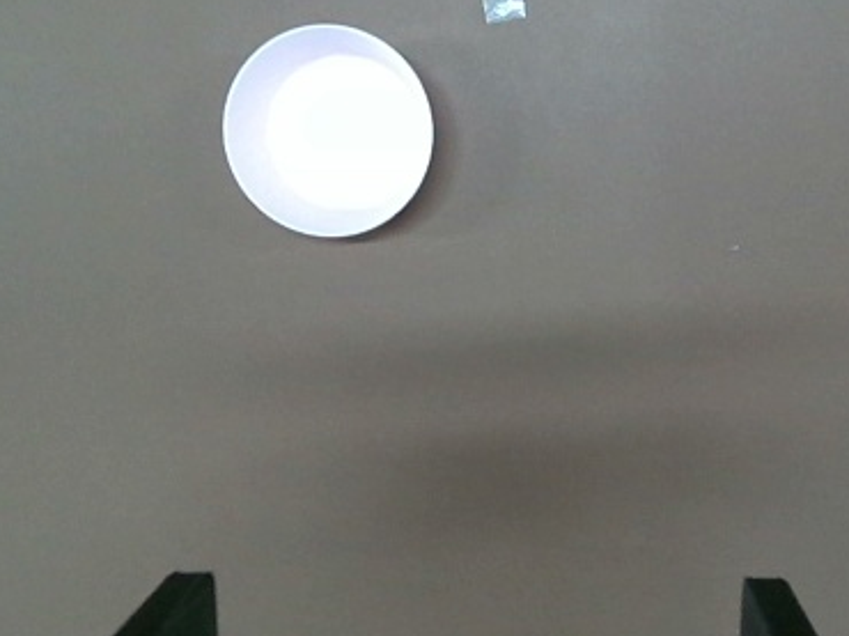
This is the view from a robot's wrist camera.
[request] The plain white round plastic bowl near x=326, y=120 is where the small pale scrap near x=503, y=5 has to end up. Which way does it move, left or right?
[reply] Left
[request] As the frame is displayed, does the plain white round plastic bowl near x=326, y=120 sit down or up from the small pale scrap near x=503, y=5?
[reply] Down
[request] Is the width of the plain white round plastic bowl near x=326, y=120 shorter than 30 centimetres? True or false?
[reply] True
